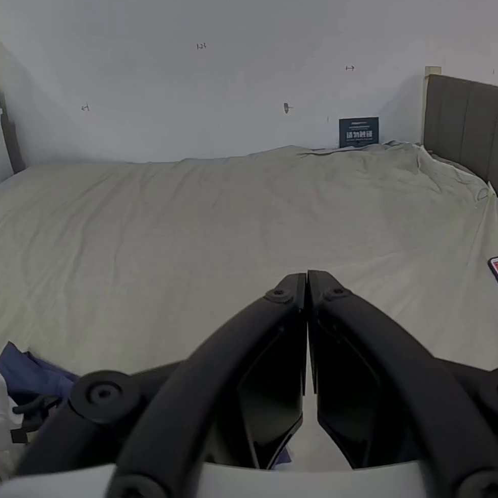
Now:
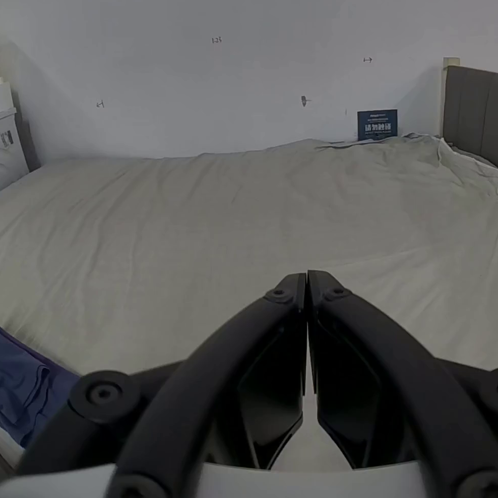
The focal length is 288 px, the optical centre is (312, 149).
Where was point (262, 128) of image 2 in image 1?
[245, 134]
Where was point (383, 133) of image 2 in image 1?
[364, 140]
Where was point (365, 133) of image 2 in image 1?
[346, 140]
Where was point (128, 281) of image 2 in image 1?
[110, 283]
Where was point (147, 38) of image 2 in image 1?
[133, 42]
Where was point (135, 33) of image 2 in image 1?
[122, 37]
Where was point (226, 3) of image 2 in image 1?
[211, 10]
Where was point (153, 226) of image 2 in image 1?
[135, 230]
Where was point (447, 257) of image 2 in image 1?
[423, 262]
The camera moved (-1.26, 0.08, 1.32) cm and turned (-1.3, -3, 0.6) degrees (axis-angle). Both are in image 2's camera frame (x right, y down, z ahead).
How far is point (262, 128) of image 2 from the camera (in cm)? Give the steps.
In image 1: (245, 134)
Lens distortion: small
Without the rotation = (245, 134) rotated by (1.3, 3, -0.6) degrees = (260, 128)
Shift in x = 260 − 262 = -2 px, too small to triangulate
Estimated depth ≈ 120.3 cm
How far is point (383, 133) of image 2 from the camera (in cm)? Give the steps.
In image 1: (364, 140)
Lens distortion: small
Without the rotation = (364, 140) rotated by (1.3, 3, -0.6) degrees = (380, 133)
Shift in x = 380 − 383 = -3 px, too small to triangulate
Estimated depth ≈ 122.9 cm
